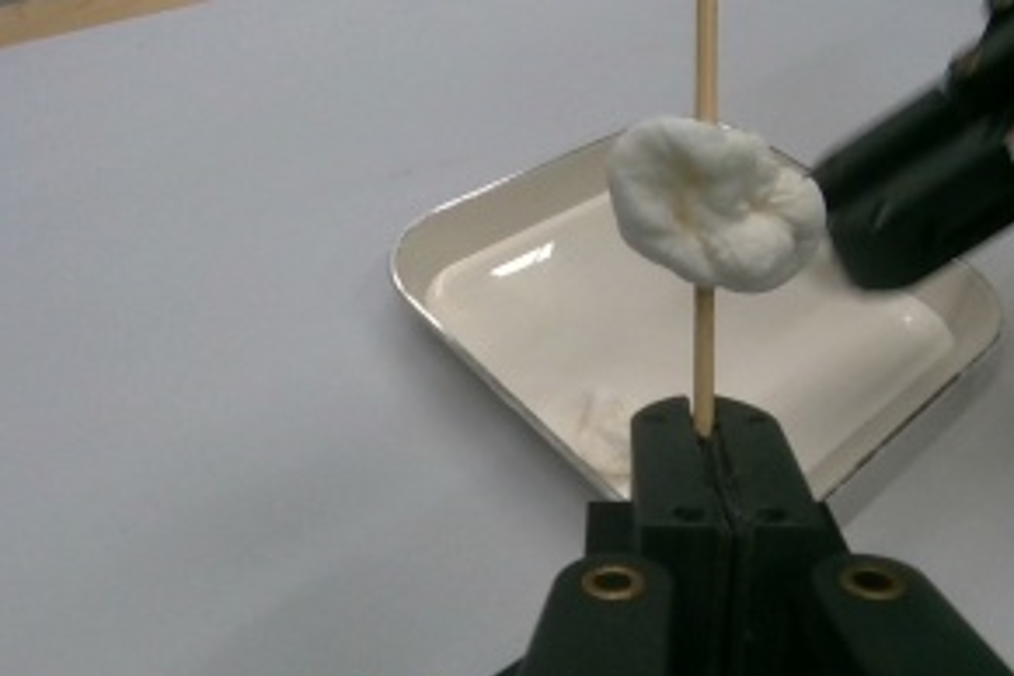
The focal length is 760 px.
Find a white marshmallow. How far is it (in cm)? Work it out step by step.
Location: (674, 175)
Edges: (694, 283), (732, 131)
Size in the image = √((732 - 694)² + (283 - 131)²) = 157 px
True size ≈ 1.9 cm
Depth = focal length × true size / size in the image = 760 × 1.9 / 157 = 9.2 cm
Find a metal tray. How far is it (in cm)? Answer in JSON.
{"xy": [545, 304], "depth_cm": 24.2}
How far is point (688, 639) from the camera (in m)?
0.079
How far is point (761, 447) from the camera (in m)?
0.096
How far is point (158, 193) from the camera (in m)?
0.265
